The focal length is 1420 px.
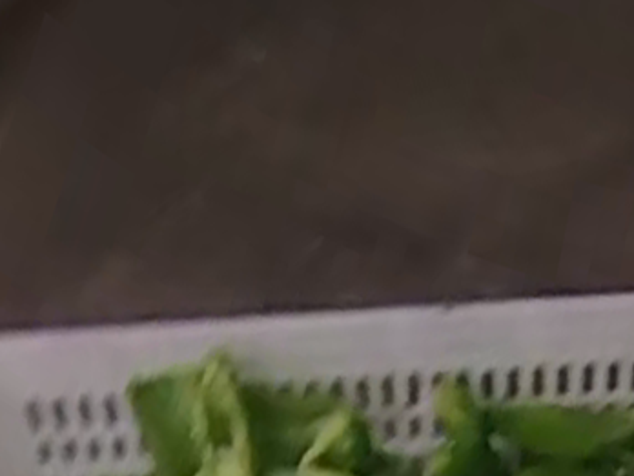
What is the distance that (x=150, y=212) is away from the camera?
1546mm

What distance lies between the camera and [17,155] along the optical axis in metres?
1.624

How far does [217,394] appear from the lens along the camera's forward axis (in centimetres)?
88.6

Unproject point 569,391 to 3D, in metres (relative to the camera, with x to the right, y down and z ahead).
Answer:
(0.173, 0.105, 0.965)

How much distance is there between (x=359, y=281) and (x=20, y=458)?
605mm

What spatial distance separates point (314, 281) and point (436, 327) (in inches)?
23.81

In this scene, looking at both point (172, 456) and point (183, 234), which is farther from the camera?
point (183, 234)

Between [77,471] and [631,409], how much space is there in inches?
15.01

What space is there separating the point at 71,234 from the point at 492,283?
1.561 feet

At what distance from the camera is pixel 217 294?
5.132 ft

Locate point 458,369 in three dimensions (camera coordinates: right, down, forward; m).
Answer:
(0.093, 0.087, 0.937)

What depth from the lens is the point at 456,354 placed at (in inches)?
36.72

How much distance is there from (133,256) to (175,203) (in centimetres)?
10.8

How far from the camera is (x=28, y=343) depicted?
35.98 inches

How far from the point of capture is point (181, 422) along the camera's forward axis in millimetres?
917

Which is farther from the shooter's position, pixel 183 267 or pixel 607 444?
pixel 183 267

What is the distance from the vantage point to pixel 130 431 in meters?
0.959

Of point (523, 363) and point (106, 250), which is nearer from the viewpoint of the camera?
point (523, 363)

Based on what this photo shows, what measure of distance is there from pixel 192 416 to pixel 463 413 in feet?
0.583

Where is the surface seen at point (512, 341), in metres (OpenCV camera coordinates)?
(0.130, 0.069, 0.941)

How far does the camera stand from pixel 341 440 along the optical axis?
91.4cm
